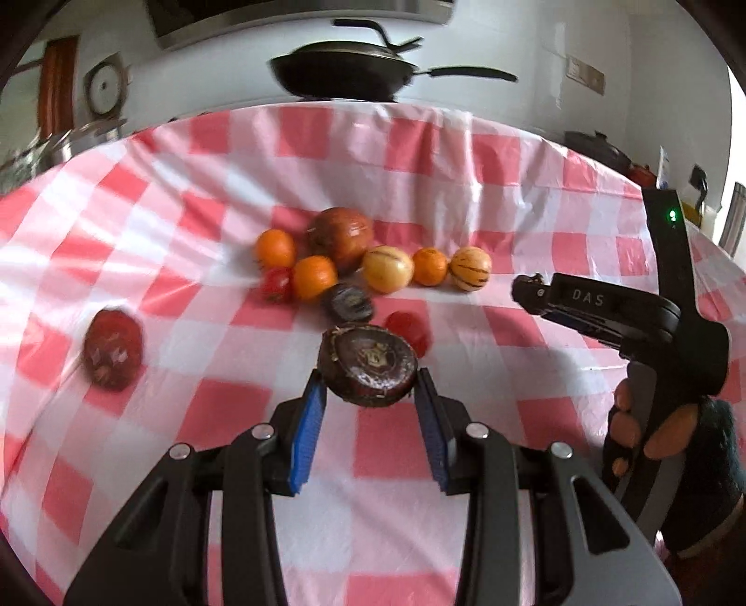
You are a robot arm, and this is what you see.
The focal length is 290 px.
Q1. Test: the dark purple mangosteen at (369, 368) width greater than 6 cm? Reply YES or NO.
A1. NO

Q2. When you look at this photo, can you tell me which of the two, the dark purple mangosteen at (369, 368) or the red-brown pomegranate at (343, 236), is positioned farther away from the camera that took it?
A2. the red-brown pomegranate

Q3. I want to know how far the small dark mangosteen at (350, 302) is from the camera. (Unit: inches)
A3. 9 in

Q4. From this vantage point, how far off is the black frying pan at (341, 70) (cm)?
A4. 38 cm

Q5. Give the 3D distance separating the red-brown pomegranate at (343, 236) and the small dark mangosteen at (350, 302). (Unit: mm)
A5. 69 mm

